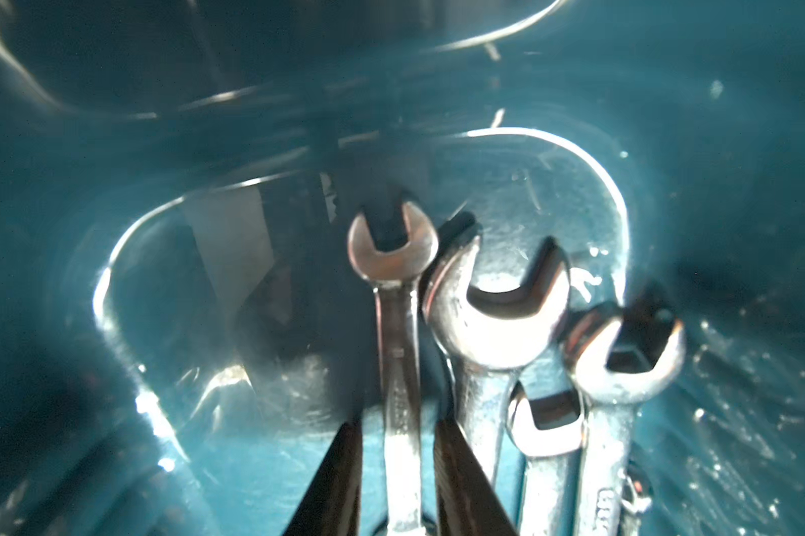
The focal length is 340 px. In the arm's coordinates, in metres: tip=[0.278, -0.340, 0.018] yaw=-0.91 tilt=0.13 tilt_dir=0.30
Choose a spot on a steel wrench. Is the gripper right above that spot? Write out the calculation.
Steel wrench: pixel (545, 445)
Where the gripper would land: (400, 434)
Gap right in the image ~ 0.040 m
Gap up in the image ~ -0.002 m
Image right, in the arm's axes = (cos(yaw), sin(yaw)) = (cos(-0.91), sin(-0.91)) = (0.614, -0.790)
Image up, in the arm's axes = (-sin(yaw), cos(yaw)) = (0.790, 0.614)
Move = gap right * image right + gap up * image up = 0.040 * (0.614, -0.790) + (-0.002) * (0.790, 0.614) = (0.023, -0.033) m
Goal = tip + move = (0.278, -0.340) + (0.023, -0.033) = (0.301, -0.373) m
Length of the move = sqrt(0.023**2 + (-0.033)**2) = 0.040 m
Lined up (within 0.02 m)? 0.040 >= 0.02, so no
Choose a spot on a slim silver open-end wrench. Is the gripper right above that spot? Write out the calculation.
Slim silver open-end wrench: pixel (390, 271)
Where the gripper would land: (400, 434)
Gap right in the image ~ -0.003 m
Gap up in the image ~ 0.049 m
Image right, in the arm's axes = (cos(yaw), sin(yaw)) = (cos(-0.91), sin(-0.91)) = (0.614, -0.790)
Image up, in the arm's axes = (-sin(yaw), cos(yaw)) = (0.790, 0.614)
Move = gap right * image right + gap up * image up = -0.003 * (0.614, -0.790) + 0.049 * (0.790, 0.614) = (0.037, 0.032) m
Goal = tip + move = (0.278, -0.340) + (0.037, 0.032) = (0.315, -0.308) m
Length of the move = sqrt(0.037**2 + 0.032**2) = 0.049 m
Lined up (within 0.02 m)? 0.049 >= 0.02, so no
